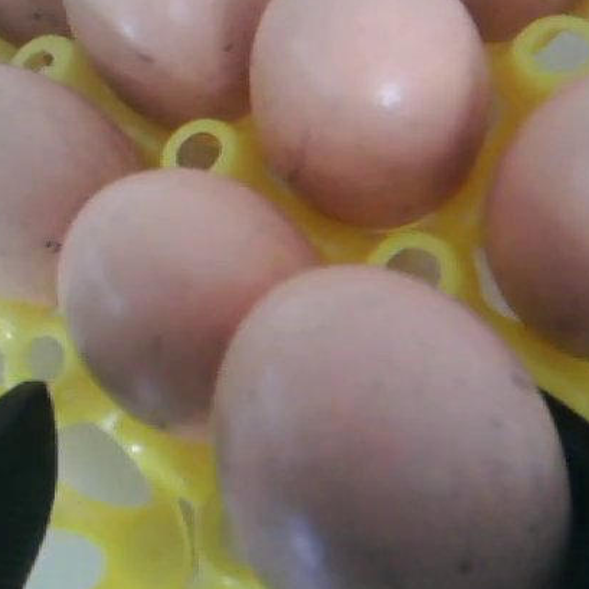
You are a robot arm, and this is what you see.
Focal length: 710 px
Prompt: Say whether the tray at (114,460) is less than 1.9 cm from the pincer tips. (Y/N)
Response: N.

